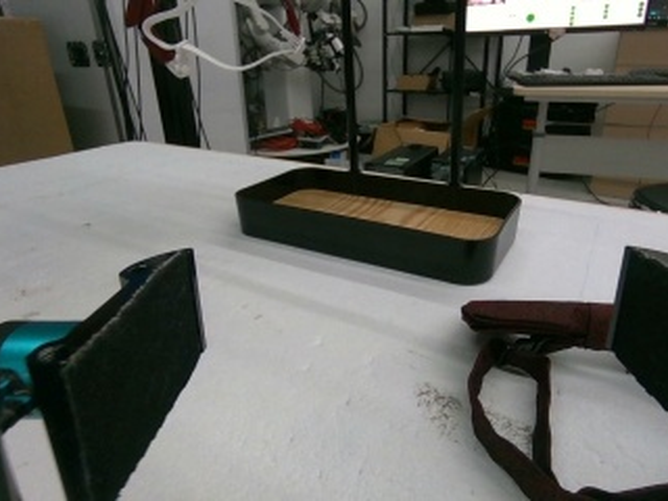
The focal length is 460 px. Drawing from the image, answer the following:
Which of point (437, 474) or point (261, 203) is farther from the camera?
point (261, 203)

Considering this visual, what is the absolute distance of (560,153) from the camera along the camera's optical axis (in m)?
1.69

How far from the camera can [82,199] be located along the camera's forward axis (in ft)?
1.48

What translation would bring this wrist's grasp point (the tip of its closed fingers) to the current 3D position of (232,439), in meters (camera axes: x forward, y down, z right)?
(0.060, 0.064, -0.052)

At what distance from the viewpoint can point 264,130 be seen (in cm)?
309.8

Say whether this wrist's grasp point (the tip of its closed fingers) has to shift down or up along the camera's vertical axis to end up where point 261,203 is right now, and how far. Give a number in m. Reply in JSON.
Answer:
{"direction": "up", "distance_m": 0.040}

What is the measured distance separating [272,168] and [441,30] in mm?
2541

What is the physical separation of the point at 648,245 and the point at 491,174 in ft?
7.88

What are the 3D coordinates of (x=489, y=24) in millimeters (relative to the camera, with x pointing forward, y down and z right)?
(1556, -795, 546)

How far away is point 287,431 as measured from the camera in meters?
0.17

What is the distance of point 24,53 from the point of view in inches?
66.35

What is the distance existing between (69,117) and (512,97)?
2325mm

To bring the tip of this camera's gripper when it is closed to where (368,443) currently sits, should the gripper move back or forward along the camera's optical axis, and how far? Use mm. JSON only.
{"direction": "forward", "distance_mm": 54}

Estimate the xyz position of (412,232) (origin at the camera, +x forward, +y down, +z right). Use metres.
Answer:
(0.271, -0.011, 0.047)

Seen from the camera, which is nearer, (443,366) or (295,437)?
(295,437)

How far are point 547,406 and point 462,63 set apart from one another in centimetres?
23.7

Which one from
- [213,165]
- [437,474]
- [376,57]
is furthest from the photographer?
[376,57]

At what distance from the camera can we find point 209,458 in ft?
0.54

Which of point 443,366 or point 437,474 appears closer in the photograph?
point 437,474

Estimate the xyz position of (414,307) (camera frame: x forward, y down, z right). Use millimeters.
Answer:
(248, 32, 44)

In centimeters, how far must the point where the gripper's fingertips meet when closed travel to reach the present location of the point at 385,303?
14.3

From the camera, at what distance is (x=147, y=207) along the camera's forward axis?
0.42 m

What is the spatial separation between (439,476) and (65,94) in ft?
8.26

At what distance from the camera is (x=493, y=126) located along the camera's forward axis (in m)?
2.66

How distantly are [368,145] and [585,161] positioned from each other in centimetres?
152.9

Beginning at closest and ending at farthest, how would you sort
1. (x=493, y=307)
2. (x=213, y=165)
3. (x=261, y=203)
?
(x=493, y=307), (x=261, y=203), (x=213, y=165)

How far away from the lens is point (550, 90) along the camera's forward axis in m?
1.26
